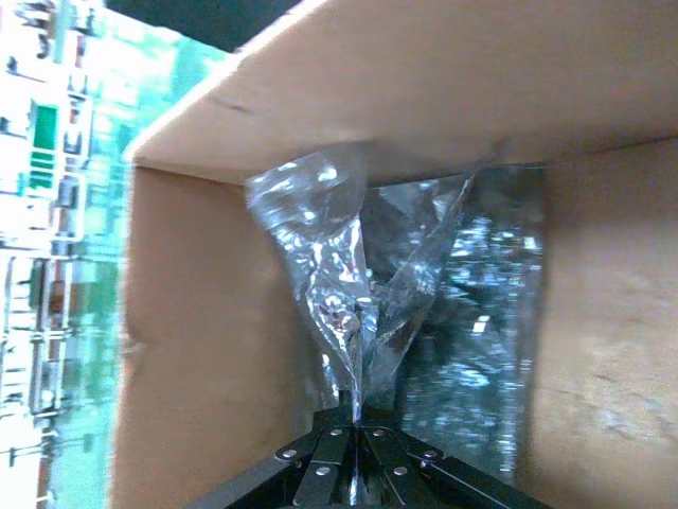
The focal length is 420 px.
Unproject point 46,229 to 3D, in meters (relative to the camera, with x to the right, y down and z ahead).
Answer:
(-3.575, -0.285, 5.069)

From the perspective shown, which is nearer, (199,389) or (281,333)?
(199,389)

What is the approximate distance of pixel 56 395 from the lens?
4.875m

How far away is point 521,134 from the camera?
0.175 meters

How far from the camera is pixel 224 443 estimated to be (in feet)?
0.876

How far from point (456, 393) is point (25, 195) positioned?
20.131 ft

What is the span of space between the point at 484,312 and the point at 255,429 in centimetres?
17.4

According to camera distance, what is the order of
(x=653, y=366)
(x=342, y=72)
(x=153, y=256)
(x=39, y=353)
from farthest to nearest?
1. (x=39, y=353)
2. (x=153, y=256)
3. (x=653, y=366)
4. (x=342, y=72)

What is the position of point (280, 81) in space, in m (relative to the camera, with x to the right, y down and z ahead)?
(-0.019, -0.058, 0.139)

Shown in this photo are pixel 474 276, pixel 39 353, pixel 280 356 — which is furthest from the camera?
pixel 39 353

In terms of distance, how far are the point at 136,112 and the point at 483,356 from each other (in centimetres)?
437.8

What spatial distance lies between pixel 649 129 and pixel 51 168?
626.0 cm

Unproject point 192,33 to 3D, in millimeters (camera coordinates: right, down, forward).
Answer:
(-130, -198, 371)

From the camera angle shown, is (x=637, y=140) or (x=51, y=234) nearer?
(x=637, y=140)

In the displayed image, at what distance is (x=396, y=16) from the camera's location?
0.338ft

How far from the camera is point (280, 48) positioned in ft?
0.394

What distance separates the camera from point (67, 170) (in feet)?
17.150

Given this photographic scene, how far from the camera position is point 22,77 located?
4968 mm

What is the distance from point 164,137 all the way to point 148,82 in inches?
159.41

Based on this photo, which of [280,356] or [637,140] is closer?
[637,140]

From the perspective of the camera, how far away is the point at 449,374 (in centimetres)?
22.3

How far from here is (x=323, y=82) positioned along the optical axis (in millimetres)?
138

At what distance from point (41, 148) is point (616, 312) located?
6296 millimetres
